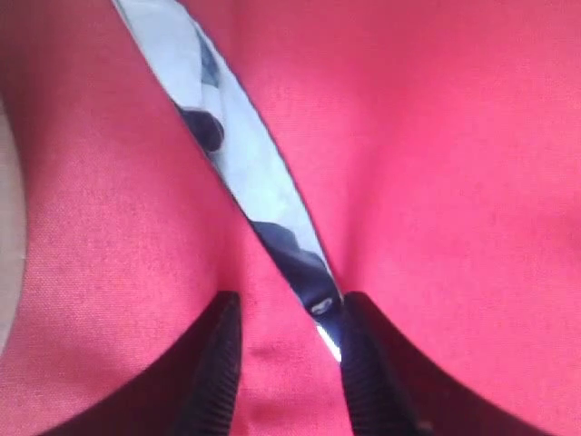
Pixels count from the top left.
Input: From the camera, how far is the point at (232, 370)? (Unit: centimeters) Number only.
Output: 10.4
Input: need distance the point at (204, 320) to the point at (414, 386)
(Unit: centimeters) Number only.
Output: 4.6
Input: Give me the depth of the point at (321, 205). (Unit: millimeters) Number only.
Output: 120
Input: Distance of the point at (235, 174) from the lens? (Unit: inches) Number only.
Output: 4.5
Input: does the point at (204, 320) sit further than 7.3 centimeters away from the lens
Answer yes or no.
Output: yes
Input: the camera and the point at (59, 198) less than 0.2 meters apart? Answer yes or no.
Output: yes
